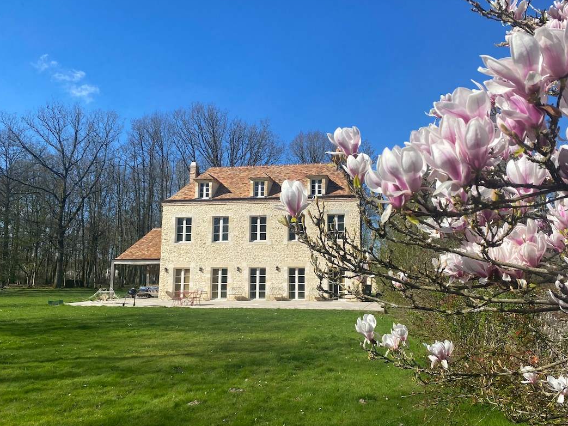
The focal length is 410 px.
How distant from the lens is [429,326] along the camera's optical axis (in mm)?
7101

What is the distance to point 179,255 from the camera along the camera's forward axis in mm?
22476

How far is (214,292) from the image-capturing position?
2244 cm

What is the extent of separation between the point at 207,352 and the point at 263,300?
13530mm

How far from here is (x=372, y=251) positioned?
71.7 inches

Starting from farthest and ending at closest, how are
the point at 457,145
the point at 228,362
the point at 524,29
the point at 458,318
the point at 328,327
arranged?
the point at 328,327 > the point at 228,362 > the point at 458,318 > the point at 524,29 > the point at 457,145

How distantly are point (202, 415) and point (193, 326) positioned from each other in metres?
7.31

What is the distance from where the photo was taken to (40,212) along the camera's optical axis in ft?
115

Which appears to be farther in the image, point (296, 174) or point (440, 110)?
point (296, 174)

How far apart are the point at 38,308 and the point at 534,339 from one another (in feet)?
57.3

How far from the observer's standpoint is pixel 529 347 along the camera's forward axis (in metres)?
4.73

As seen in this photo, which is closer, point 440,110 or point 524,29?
point 440,110

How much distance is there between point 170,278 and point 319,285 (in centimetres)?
2177

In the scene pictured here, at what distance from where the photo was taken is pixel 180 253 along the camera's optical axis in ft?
73.8

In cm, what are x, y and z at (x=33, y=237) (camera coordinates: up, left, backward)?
(-200, 2021, -3340)

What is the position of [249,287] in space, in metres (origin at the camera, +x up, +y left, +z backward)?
(-4.01, 1.84, -22.01)

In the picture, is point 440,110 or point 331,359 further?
point 331,359

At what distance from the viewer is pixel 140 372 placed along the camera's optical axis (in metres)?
6.88

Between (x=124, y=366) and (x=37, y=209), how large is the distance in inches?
1313

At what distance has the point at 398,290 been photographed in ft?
5.83

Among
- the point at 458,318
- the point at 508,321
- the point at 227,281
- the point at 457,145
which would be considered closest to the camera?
the point at 457,145

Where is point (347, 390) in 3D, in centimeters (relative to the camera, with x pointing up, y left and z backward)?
(-257, -92, -588)

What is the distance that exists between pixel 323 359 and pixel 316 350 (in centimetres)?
88
